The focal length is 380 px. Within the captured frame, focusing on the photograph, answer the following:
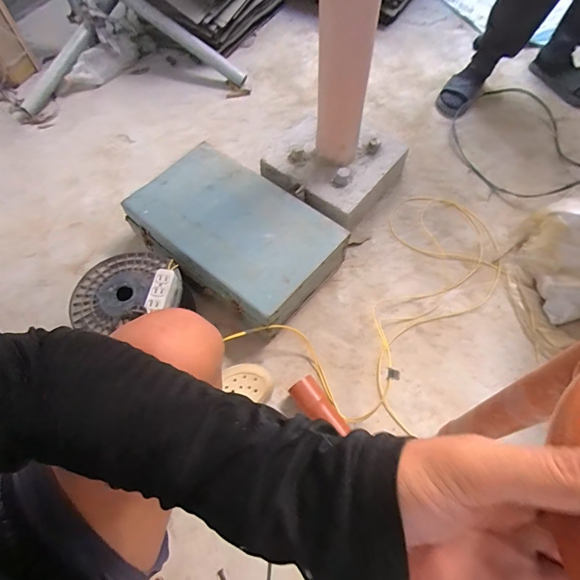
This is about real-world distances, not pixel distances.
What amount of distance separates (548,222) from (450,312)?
0.312 meters

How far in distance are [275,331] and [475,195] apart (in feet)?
2.320

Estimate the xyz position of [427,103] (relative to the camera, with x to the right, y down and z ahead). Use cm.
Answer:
(45.2, -61.6, 128.2)

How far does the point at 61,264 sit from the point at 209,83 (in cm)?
82.2

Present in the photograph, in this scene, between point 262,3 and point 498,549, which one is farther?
point 262,3

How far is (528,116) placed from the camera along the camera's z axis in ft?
4.067

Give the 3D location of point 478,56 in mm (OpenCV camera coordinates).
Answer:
(585, -726, 1220)

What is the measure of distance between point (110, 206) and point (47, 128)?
42.8cm

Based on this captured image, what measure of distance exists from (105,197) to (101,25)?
0.620 meters

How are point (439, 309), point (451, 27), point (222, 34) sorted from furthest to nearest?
point (451, 27), point (222, 34), point (439, 309)

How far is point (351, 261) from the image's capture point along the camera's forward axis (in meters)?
1.005

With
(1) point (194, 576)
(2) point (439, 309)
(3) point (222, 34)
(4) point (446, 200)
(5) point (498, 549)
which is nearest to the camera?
(5) point (498, 549)

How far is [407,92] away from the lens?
129.4cm

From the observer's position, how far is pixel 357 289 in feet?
3.184

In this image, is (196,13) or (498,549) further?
(196,13)

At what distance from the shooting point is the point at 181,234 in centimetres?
90.1

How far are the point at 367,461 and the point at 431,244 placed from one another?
0.936 m

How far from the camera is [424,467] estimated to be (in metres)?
0.154

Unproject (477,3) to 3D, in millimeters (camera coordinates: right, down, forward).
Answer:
(725, -1112, 1524)

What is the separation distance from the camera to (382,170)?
1.000 meters

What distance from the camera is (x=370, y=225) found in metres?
1.047

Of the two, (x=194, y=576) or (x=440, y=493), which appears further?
(x=194, y=576)

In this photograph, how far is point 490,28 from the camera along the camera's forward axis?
112.4 cm
